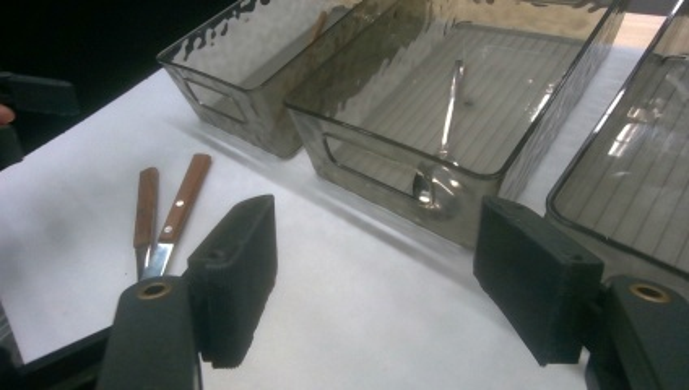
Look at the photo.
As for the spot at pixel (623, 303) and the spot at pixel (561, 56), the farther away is the spot at pixel (561, 56).
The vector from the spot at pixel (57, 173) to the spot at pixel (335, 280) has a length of 35.5 centimetres.
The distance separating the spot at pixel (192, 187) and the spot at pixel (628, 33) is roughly 41.7 centimetres.
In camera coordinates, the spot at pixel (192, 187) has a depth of 31.1 centimetres.
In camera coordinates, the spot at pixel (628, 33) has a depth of 31.9 centimetres.
